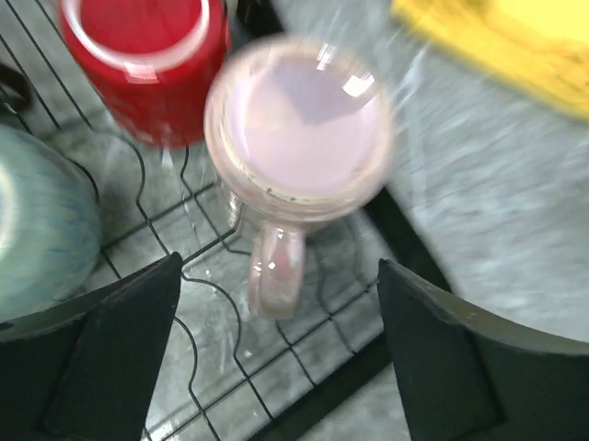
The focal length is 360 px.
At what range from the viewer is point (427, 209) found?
0.313m

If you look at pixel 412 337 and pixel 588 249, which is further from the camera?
pixel 588 249

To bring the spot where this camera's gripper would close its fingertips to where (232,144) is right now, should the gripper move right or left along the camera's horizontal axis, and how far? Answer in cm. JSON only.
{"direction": "left", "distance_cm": 1.9}

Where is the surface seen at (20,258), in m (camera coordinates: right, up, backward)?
(-0.122, -0.016, -0.159)

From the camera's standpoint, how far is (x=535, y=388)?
5.3 centimetres

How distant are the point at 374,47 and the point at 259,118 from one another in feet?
0.772

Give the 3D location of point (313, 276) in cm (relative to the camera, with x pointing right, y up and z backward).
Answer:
(1.6, -4.1, -28.0)

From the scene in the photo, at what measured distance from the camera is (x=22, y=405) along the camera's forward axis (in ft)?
0.212

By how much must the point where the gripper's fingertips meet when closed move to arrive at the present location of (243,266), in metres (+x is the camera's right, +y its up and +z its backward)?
(-0.032, -0.016, -0.127)

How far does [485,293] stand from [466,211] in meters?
0.073

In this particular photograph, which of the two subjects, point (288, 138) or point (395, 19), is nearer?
point (288, 138)

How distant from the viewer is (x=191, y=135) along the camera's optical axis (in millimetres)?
238

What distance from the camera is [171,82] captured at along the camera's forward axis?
18.1cm

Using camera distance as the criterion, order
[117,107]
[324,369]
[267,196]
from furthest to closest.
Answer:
[324,369] → [117,107] → [267,196]

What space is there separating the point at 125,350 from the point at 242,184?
0.074 meters

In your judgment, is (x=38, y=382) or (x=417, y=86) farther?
(x=417, y=86)

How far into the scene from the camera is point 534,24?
32.7cm

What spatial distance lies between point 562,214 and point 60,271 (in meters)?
0.403

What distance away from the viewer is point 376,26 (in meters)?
0.336

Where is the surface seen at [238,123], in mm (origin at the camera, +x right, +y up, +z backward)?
(-22, 41, -148)

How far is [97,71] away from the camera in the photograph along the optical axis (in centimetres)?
17.8

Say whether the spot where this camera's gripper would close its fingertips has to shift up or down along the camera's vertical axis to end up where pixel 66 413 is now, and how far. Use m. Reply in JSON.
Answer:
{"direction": "down", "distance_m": 0.023}

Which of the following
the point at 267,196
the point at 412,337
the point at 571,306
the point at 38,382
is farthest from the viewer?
the point at 571,306

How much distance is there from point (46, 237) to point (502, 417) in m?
0.186

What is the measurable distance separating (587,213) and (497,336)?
1.186 feet

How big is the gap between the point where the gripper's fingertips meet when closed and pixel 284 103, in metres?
0.068

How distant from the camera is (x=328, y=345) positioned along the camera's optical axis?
10.89 inches
